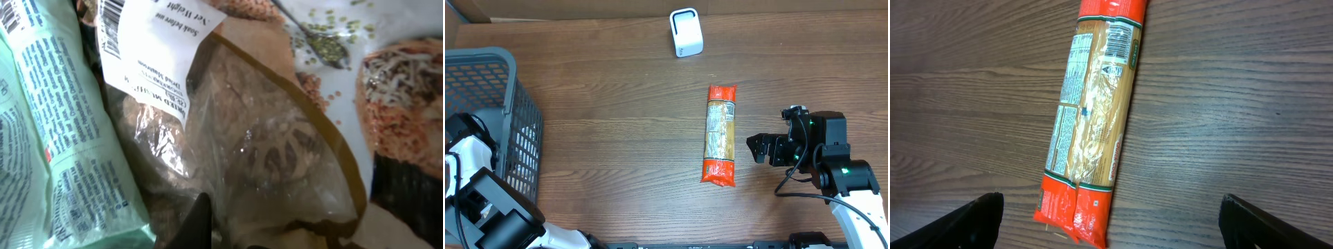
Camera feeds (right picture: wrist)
How far must the end effector move forward until its tips are level with the pasta packet located at (1094,124)?
14.4 cm

left/right distance from the fingertips to the pasta packet located at (1094,124)
1.7 cm left

